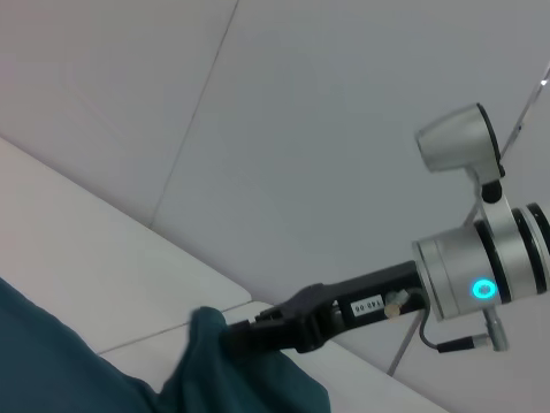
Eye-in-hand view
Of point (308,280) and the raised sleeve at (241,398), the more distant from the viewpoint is point (308,280).
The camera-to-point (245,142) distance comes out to 36.2in.
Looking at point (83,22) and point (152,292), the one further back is point (83,22).
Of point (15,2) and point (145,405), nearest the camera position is point (145,405).
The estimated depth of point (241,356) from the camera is 21.1in.
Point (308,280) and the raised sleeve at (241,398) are 14.3in apart.
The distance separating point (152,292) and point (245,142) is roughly 9.8in.
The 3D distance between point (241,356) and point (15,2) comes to 29.8in.
